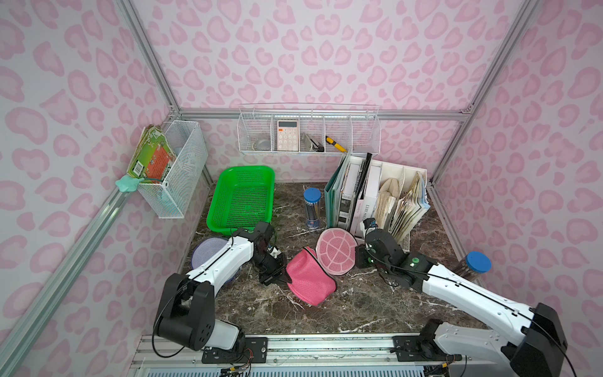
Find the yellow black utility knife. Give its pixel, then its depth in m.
(328, 139), 1.004 m
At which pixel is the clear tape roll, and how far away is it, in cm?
(261, 144), 94.5 cm
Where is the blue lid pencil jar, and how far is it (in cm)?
(312, 196), 90.7 cm
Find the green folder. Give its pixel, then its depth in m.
(333, 189), 0.764 m
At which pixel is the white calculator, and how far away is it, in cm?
(287, 131), 96.1 cm
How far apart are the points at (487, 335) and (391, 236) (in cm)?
28.6
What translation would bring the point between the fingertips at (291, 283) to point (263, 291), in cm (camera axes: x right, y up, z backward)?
-10.7, -5.7, -7.3
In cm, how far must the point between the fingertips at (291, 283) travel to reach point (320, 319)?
16.4
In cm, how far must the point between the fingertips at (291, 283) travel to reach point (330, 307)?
17.4
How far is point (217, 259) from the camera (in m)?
0.523
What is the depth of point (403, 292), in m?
0.867
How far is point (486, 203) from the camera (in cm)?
93.2
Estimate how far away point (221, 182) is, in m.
1.124
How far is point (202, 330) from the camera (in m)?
0.437
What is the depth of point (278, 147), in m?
0.975
